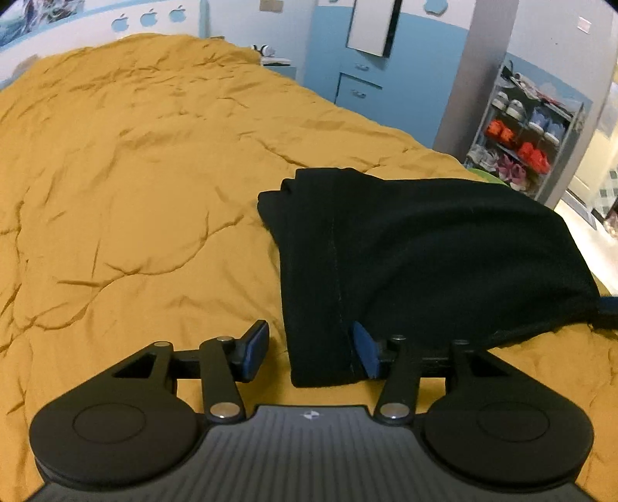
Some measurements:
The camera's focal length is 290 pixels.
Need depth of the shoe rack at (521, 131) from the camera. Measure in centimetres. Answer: 100.9 centimetres.
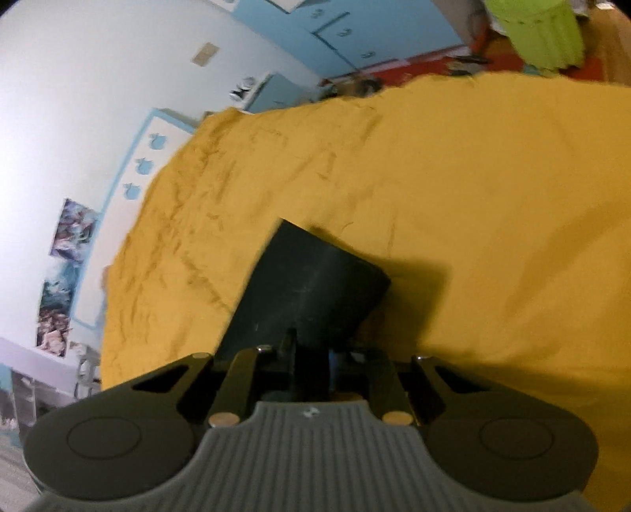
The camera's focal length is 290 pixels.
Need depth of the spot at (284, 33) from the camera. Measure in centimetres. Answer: 125.7 centimetres.
